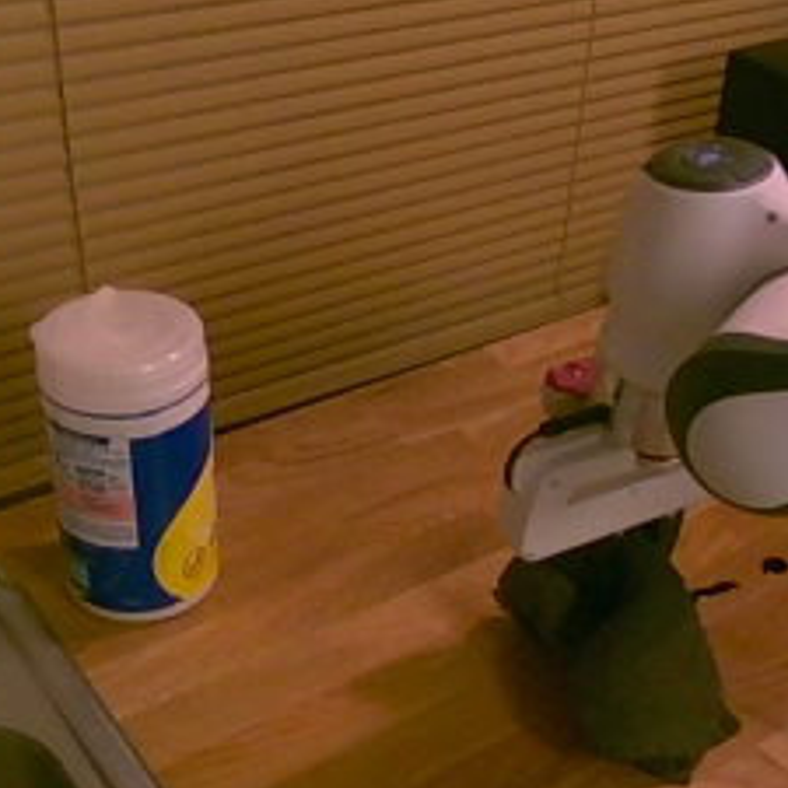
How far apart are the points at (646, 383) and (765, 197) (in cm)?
12.9
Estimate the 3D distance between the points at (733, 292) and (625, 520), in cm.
18.7
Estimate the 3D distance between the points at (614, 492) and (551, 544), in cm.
5.0
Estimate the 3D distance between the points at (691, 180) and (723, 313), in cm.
7.7
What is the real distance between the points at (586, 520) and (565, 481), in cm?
4.4
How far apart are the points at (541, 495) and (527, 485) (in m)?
0.011
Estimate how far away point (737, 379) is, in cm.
66.3
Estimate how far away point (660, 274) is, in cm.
74.6
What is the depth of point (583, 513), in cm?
84.7
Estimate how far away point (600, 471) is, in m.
0.830
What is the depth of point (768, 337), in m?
0.673
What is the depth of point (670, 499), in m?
0.883
